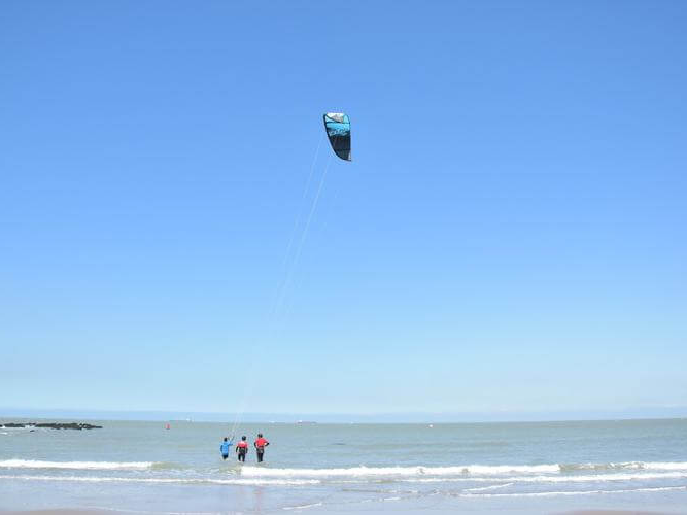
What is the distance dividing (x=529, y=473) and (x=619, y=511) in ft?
33.2

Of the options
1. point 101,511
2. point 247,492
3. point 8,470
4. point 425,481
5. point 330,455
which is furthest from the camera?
point 330,455

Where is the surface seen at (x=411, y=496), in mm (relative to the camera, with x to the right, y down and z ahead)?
(1596, 5601, 14221)

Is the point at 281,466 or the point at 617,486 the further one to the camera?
the point at 281,466

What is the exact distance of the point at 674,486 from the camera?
1599 cm

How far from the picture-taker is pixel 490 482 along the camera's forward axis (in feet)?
57.9

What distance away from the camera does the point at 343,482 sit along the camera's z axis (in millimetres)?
17900

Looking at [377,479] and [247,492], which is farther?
[377,479]

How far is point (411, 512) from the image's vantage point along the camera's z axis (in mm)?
12047

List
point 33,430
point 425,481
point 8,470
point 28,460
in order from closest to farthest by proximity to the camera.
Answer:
point 425,481 → point 8,470 → point 28,460 → point 33,430

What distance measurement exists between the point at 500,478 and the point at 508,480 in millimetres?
1061

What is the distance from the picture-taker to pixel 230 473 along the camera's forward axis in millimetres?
20760

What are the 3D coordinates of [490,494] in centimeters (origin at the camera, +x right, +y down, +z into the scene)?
(355, 571, 1458)

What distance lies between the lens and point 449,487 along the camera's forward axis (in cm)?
1618

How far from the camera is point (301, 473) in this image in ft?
72.0

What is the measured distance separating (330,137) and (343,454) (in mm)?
21636

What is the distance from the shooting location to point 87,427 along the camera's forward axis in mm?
80043

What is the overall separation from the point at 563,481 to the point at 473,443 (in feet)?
80.0

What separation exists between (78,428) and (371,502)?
74.3 meters

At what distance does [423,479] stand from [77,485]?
997 centimetres

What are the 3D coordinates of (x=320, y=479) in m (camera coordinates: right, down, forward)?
(-0.70, 6.92, 19.05)

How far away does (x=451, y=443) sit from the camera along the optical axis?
4256 centimetres

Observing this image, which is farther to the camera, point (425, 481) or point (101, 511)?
point (425, 481)
